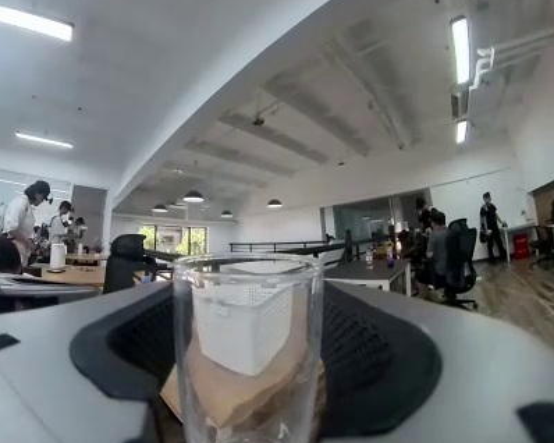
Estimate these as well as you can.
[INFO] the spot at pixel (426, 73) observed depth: 261.9 centimetres
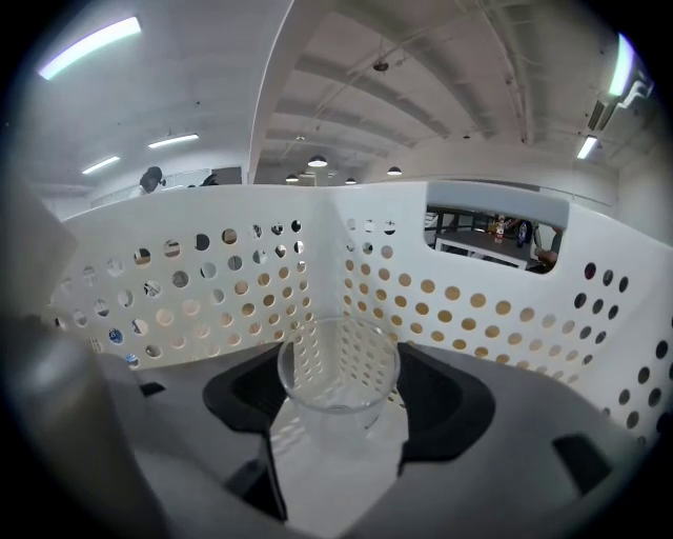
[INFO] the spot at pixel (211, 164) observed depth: 335.3 centimetres
